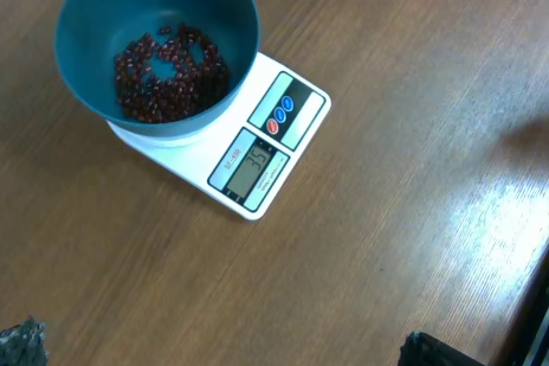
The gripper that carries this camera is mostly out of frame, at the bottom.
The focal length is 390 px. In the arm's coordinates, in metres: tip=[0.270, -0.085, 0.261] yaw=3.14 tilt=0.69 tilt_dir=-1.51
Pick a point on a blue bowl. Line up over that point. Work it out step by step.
Blue bowl: at (102, 24)
Where the gripper would land: (241, 317)
Gap right in the picture ≈ -0.128 m
Gap up in the picture ≈ 0.264 m
Picture right, in the arm's axes = (cos(yaw), sin(yaw)) = (cos(3.14), sin(3.14)) = (-1.000, 0.002)
Picture up, in the arm's axes = (-sin(yaw), cos(yaw)) = (-0.002, -1.000)
Move = gap right × picture right + gap up × picture up = -0.128 × (-1.000, 0.002) + 0.264 × (-0.002, -1.000) = (0.127, -0.264) m
Goal = tip + move = (0.270, -0.085) + (0.127, -0.264) = (0.397, -0.349) m
Length of the move = √(0.127² + (-0.264)²) = 0.293 m
Lined up before the move (within 0.02 m)? 0.293 ≥ 0.02, so no
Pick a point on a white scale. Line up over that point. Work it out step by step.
White scale: at (236, 159)
Where the gripper would land: (241, 317)
Gap right in the picture ≈ -0.005 m
Gap up in the picture ≈ 0.149 m
Picture right, in the arm's axes = (cos(yaw), sin(yaw)) = (cos(3.14), sin(3.14)) = (-1.000, 0.002)
Picture up, in the arm's axes = (-sin(yaw), cos(yaw)) = (-0.002, -1.000)
Move = gap right × picture right + gap up × picture up = -0.005 × (-1.000, 0.002) + 0.149 × (-0.002, -1.000) = (0.005, -0.149) m
Goal = tip + move = (0.270, -0.085) + (0.005, -0.149) = (0.275, -0.234) m
Length of the move = √(0.005² + (-0.149)²) = 0.149 m
Lined up before the move (within 0.02 m)? 0.149 ≥ 0.02, so no
